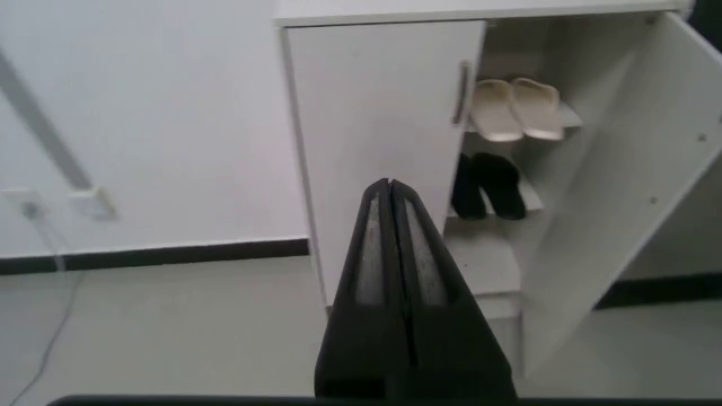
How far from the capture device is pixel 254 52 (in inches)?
26.82

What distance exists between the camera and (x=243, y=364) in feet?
2.833

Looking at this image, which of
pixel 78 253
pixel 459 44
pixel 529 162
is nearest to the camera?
pixel 459 44

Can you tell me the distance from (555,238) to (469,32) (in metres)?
0.467

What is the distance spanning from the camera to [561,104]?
65.1 centimetres

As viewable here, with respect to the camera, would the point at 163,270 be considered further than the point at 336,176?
Yes

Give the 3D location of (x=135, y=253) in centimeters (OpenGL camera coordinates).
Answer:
(-61.7, -12.5, -101.3)

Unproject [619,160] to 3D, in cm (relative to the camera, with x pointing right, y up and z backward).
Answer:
(38.3, 7.0, -54.0)

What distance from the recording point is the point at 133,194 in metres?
0.884

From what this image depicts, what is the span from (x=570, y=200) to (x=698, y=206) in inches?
12.98

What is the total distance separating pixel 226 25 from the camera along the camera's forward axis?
2.125 feet

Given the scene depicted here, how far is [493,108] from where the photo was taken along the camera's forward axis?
0.612 metres

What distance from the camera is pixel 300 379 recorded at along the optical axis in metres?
0.843

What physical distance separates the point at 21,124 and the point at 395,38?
2.553ft

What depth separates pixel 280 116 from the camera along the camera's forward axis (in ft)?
2.520

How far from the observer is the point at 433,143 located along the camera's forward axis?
0.541m

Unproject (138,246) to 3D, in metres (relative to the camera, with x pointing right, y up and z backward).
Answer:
(-0.607, -0.105, -1.007)

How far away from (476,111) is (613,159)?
215mm

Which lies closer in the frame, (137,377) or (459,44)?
(459,44)

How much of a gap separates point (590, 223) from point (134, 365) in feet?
3.311

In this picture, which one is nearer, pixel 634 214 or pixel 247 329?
pixel 634 214

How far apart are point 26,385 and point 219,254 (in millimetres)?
494

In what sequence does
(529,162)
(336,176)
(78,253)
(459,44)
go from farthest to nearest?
1. (78,253)
2. (529,162)
3. (336,176)
4. (459,44)
